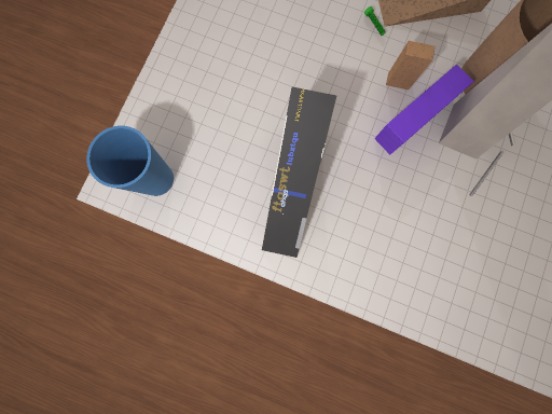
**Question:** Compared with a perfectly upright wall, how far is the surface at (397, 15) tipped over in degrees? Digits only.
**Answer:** 76

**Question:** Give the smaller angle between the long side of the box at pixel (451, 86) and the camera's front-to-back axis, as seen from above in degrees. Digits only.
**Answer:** 49

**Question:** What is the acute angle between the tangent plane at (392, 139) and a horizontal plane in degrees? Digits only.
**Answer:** 89

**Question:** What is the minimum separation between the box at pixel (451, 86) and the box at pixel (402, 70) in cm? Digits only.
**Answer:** 2.0

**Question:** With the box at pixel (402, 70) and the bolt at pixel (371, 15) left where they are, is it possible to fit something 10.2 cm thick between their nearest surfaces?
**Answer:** No.

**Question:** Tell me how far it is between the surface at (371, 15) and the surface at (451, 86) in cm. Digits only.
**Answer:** 15.7

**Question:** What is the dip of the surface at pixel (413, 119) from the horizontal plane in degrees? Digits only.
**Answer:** 0

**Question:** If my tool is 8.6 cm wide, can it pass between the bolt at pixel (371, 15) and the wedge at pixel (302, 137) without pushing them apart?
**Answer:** Yes.

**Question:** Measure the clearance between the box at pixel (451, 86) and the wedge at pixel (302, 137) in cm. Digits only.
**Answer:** 7.2

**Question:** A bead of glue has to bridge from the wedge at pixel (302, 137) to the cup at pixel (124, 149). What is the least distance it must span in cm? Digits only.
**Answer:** 12.9

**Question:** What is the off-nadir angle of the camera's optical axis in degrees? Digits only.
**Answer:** 8

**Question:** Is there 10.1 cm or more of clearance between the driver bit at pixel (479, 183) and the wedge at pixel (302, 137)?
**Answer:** Yes.

